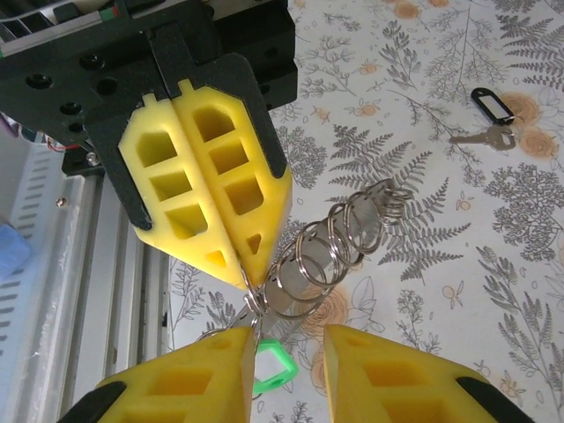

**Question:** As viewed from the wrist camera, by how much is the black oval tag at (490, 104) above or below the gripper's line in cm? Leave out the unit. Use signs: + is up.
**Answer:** 2.9

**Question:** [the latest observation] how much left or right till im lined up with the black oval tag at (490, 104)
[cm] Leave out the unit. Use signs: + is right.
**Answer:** 18.8

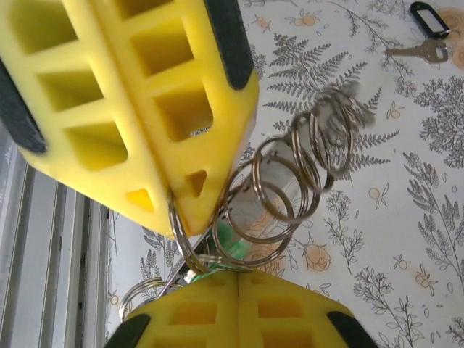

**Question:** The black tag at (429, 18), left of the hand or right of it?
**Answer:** right

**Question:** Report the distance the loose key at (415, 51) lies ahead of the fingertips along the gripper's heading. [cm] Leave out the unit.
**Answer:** 20.4

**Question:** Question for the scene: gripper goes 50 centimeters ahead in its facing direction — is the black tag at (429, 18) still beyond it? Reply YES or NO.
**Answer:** NO.

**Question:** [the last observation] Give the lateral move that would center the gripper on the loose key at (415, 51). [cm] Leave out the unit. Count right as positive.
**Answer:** 16.4

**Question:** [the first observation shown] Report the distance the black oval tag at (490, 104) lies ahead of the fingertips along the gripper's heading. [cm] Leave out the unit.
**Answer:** 25.2

